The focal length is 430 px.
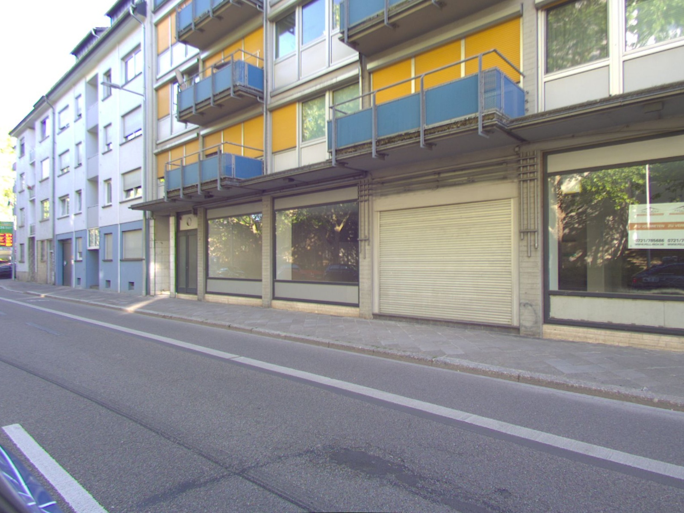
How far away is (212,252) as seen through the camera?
52.9 feet

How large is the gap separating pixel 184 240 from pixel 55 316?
504 centimetres

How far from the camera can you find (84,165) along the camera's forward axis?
2517 cm

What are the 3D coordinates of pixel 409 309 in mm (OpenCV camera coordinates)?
(1560, 1172, 9743)

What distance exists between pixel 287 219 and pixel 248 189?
1.48 metres

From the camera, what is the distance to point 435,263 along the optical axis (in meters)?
9.33

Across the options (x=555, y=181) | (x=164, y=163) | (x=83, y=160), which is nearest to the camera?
(x=555, y=181)

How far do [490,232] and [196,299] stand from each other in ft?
38.4

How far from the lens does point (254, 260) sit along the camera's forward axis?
57.5ft

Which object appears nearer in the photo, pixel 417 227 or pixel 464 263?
pixel 464 263

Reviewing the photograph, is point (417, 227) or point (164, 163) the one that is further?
point (164, 163)

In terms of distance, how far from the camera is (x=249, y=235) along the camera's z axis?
17.3m

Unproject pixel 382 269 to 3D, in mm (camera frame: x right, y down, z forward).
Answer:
(994, 315, 10276)

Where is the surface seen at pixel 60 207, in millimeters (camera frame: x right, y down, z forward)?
(-18832, -3157, 28970)

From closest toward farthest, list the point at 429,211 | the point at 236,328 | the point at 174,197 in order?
1. the point at 429,211
2. the point at 236,328
3. the point at 174,197

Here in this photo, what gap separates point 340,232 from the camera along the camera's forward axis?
69.9 ft

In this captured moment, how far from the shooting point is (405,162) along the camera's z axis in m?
9.56

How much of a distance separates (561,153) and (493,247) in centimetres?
206

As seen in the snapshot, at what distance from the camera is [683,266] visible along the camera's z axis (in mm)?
17169

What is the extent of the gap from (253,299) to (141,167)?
9908 millimetres

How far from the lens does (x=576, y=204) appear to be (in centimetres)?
1192

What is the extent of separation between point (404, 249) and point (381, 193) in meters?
1.45
